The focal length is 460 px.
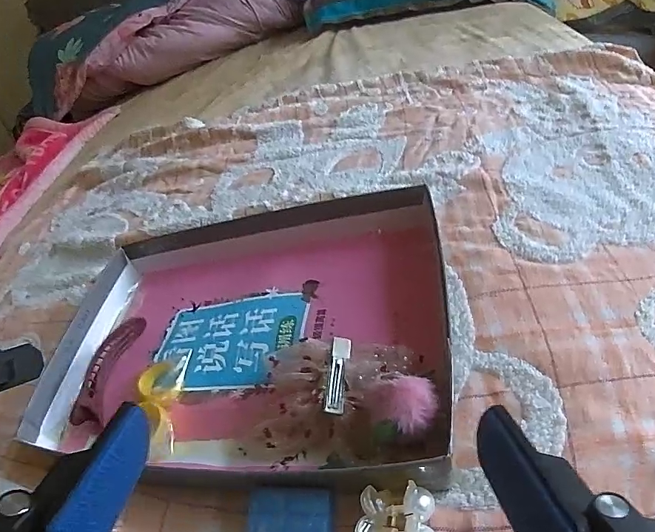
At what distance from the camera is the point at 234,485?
219mm

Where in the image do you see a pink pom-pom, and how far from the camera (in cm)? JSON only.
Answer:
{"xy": [410, 403], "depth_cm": 20.6}

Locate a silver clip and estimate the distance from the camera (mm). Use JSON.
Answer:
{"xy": [337, 385], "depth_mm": 240}

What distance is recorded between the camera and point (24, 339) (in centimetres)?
41.5

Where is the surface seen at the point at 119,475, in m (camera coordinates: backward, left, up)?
(-0.091, 0.049, -0.049)

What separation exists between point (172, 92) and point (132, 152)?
0.43m

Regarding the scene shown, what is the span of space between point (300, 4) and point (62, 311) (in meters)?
1.08

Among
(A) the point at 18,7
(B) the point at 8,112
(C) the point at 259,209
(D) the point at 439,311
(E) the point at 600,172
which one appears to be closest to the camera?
(D) the point at 439,311

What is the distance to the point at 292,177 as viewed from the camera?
1.648ft

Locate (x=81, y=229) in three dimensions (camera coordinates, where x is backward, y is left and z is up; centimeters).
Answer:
(-57.6, 34.8, 5.5)

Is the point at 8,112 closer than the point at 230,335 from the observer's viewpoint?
No

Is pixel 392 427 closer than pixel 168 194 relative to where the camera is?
Yes

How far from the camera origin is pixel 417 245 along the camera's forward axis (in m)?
0.34

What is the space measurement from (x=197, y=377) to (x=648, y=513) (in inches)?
11.79

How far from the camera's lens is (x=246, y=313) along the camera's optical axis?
342mm

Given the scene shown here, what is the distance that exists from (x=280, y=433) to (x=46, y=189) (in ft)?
2.83

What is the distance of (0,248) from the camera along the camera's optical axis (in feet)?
2.17

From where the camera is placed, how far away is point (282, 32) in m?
1.21

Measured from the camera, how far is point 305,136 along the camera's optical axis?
22.70 inches

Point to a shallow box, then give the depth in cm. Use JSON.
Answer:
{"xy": [439, 263], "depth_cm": 27.9}
